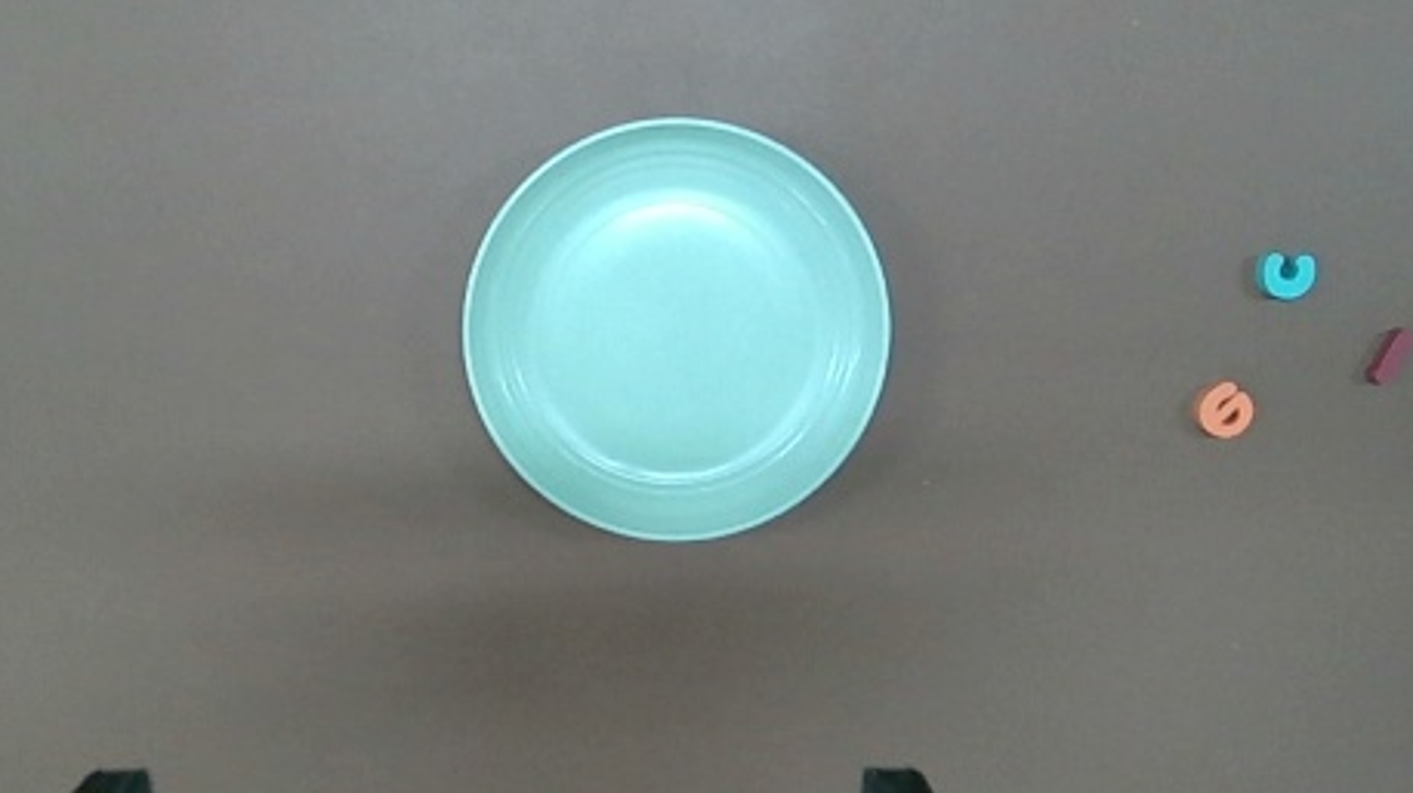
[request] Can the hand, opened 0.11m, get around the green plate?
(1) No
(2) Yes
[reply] (1) No
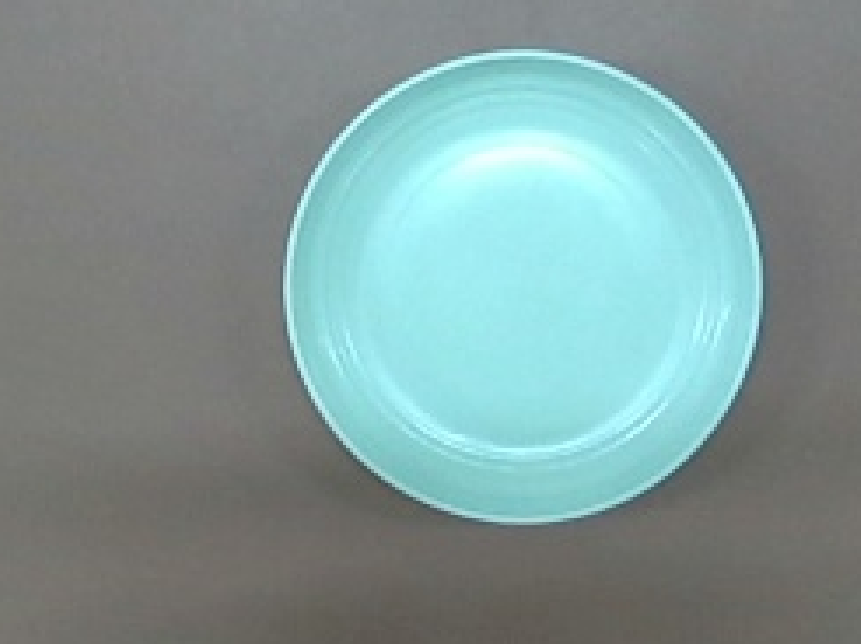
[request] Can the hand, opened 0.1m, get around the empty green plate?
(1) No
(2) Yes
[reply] (1) No
